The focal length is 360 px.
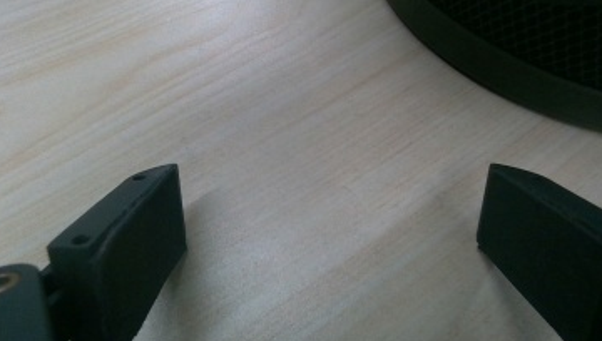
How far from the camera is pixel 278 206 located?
0.465 feet

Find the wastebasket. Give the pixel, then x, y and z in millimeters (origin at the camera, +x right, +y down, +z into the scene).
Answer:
(527, 35), at (95, -56, 150)

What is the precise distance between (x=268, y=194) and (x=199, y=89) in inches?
2.47

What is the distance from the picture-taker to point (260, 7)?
7.60 inches

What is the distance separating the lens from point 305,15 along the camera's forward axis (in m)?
0.191

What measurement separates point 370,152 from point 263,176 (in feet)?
0.151

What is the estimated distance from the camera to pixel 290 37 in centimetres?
18.3

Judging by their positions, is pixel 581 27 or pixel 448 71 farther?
pixel 448 71

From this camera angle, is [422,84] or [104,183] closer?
[104,183]

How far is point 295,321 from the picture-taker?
0.405 feet

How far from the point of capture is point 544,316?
0.271ft

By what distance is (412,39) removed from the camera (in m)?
0.185

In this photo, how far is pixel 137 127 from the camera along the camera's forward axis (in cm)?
15.7

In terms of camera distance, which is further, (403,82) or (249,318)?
(403,82)

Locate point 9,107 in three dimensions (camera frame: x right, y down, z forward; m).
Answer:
(-0.133, -0.029, 0.161)

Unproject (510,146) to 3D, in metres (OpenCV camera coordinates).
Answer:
(0.091, -0.011, 0.157)

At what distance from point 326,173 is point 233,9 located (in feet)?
0.357

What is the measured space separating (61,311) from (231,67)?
0.133 metres
